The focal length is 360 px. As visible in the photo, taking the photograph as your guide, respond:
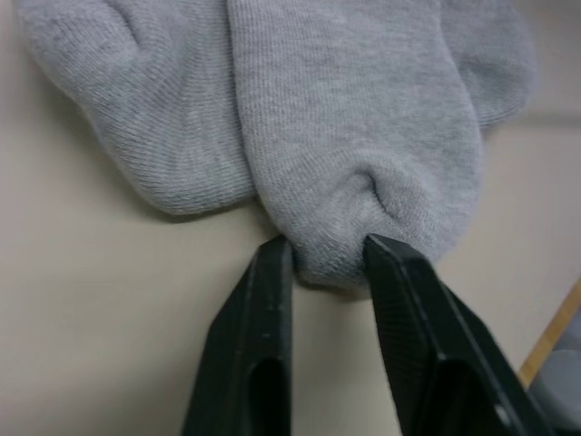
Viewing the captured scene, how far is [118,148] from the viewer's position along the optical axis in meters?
0.076

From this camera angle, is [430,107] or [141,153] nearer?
[141,153]

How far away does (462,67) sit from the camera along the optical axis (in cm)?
13.0

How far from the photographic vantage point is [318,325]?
0.094 metres

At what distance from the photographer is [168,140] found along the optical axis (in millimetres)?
82

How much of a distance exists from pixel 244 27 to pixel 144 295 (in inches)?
2.93

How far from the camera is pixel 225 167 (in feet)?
0.296

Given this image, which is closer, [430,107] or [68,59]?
[68,59]

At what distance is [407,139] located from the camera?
0.110 m

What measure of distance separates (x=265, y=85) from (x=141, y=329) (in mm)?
68

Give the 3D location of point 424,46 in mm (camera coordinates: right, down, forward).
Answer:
(47, -59, 123)

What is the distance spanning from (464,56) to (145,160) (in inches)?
4.73

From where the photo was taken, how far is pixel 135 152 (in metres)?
0.077

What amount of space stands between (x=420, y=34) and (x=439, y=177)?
0.176ft

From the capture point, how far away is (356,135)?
10.2 cm

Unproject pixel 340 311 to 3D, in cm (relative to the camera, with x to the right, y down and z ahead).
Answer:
(1.4, 2.6, 9.8)

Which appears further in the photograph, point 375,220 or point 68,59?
point 375,220

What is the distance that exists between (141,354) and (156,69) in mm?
66

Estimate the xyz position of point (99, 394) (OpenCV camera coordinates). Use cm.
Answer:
(-4.2, 3.9, 7.8)

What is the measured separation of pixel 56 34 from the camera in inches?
2.71

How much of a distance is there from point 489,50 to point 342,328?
117 mm
